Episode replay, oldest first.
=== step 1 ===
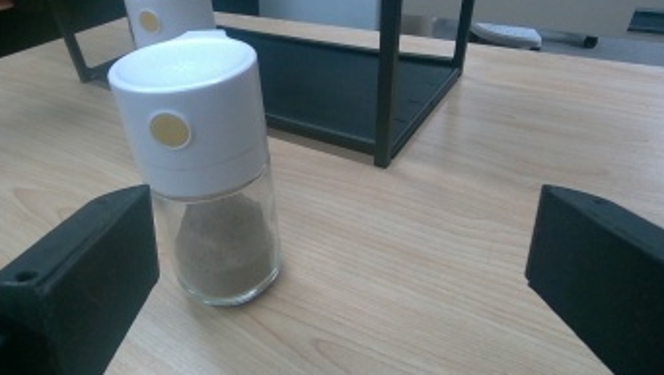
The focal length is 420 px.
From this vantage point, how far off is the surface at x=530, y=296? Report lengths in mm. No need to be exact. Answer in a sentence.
It's 226 mm away.
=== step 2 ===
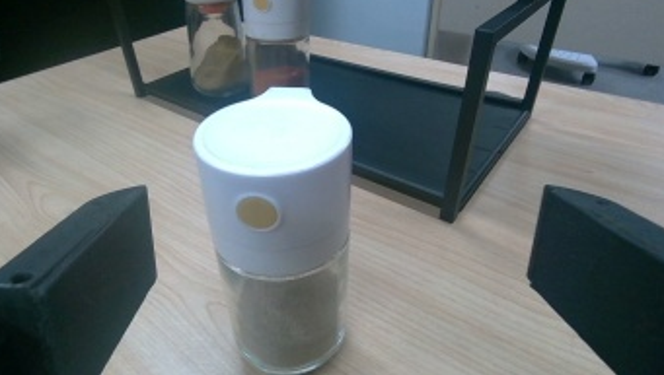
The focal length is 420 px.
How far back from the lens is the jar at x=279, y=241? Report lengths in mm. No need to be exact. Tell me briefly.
Estimated at 146 mm.
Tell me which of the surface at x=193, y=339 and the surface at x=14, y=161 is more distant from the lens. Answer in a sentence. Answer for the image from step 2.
I think the surface at x=14, y=161.
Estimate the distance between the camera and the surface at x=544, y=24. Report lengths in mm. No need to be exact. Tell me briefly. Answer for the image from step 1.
Roughly 1480 mm.
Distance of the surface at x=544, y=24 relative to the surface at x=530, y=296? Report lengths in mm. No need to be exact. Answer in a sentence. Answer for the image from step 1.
It's about 1532 mm.
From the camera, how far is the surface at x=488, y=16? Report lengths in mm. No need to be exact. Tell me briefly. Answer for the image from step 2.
Around 1607 mm.
